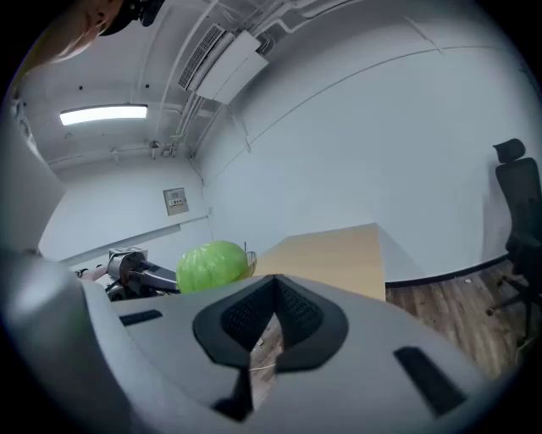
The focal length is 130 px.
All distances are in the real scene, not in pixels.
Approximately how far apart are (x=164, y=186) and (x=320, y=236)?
296.3 cm

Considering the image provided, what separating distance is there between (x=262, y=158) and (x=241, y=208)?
2.753 ft

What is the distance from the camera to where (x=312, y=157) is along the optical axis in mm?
1170

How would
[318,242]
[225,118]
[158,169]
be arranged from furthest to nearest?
[158,169] > [225,118] > [318,242]

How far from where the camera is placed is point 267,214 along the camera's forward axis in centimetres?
170.2

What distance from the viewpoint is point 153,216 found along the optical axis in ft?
6.302

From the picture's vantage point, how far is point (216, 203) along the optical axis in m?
2.482

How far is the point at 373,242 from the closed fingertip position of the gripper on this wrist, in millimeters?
860

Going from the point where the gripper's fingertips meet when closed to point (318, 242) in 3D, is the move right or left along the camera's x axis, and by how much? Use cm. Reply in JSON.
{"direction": "right", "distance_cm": 38.3}

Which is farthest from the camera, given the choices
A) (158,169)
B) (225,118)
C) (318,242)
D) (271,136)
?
(158,169)

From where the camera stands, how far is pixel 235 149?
180.4 cm

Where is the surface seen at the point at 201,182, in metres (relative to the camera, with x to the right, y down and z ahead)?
(-1.678, -0.759, 2.721)

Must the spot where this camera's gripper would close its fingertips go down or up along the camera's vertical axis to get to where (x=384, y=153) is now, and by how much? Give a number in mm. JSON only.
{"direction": "up", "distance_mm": 547}

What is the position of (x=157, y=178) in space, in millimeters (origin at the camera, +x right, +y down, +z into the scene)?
(-2364, -749, 2036)

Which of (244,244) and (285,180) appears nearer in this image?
(285,180)

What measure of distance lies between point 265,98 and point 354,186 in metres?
1.485

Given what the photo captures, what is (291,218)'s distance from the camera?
1483 millimetres

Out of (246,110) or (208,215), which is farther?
(208,215)

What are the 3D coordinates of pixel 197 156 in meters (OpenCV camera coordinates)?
(-1.786, -1.395, 2.635)

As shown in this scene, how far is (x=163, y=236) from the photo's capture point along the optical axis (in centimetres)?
205.0

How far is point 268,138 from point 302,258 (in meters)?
1.376

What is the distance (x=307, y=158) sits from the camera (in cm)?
119.8

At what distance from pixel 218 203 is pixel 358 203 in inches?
92.16

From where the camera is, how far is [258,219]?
5.996 feet

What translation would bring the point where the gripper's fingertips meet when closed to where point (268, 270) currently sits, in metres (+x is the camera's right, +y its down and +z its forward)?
(-0.020, 0.316, 0.700)

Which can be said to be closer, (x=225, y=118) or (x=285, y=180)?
(x=285, y=180)

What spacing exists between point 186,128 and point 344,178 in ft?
8.731
